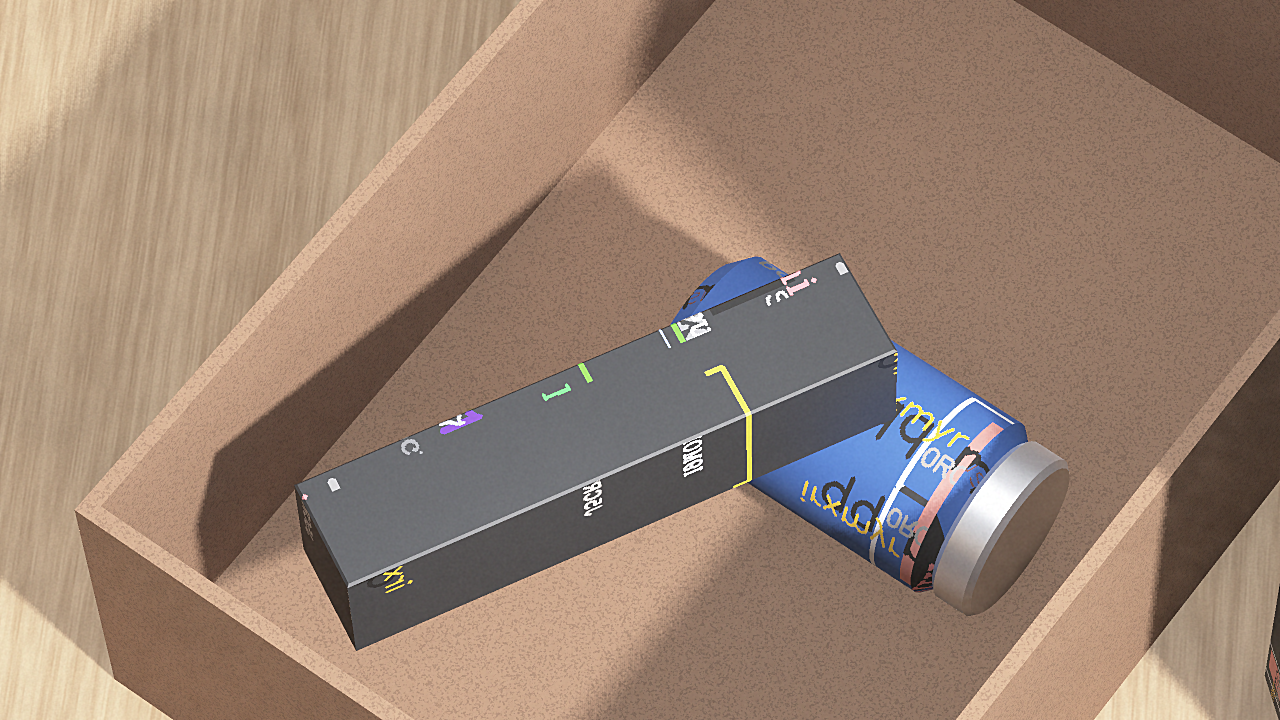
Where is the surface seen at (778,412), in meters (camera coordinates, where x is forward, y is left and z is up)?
(1.831, -0.042, -0.016)

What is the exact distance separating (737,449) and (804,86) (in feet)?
0.667

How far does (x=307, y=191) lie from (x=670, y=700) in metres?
0.224

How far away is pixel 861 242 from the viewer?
6.471 feet

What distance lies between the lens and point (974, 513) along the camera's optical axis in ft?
6.101

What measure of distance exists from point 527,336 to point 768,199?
9.4cm

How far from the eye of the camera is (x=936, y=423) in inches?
73.60

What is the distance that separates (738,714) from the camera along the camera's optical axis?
1893 millimetres

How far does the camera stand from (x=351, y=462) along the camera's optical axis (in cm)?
181.7

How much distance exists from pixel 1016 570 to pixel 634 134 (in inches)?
8.23

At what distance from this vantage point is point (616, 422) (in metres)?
1.822

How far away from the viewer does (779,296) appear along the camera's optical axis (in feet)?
6.049

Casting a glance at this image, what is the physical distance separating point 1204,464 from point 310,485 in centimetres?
27.3

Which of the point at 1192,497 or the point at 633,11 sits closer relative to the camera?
the point at 1192,497

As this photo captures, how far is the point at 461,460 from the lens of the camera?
71.53 inches

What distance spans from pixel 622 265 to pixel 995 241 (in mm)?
123

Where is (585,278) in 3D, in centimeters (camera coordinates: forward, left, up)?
(196.8, 1.8, 2.7)

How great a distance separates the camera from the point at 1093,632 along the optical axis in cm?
182.5

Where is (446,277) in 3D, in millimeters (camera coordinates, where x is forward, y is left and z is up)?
(1945, 63, 27)

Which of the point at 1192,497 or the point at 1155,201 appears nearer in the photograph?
the point at 1192,497
